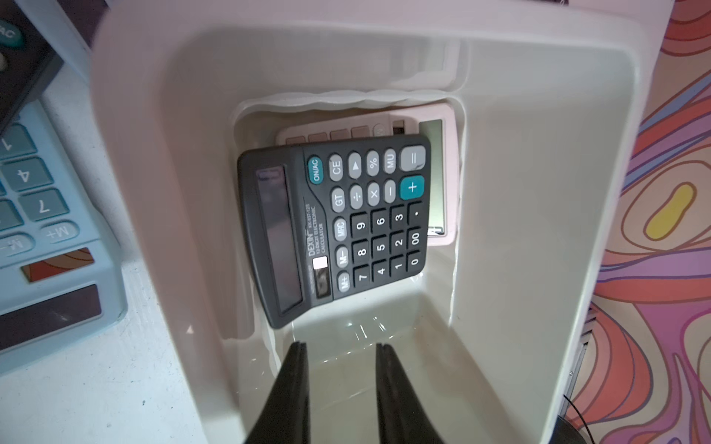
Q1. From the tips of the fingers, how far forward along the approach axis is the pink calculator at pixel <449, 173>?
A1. 15.5cm along the approach axis.

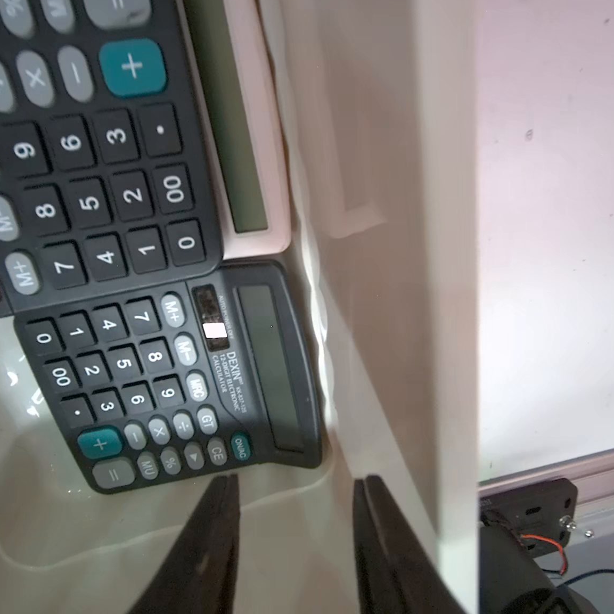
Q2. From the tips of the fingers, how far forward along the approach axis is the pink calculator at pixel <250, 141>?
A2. 10.8cm along the approach axis.

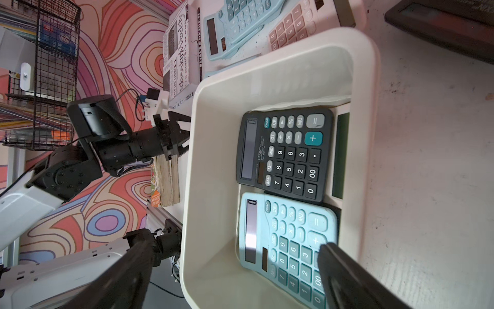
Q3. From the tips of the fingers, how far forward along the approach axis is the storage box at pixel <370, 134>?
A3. 4.0cm along the approach axis.

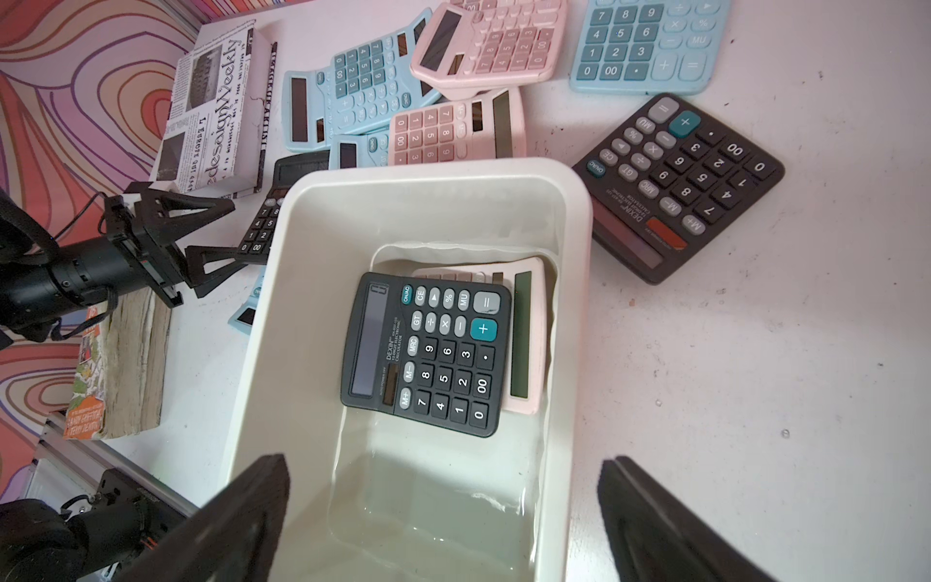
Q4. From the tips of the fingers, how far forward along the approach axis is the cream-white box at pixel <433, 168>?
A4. 15.5cm along the approach axis.

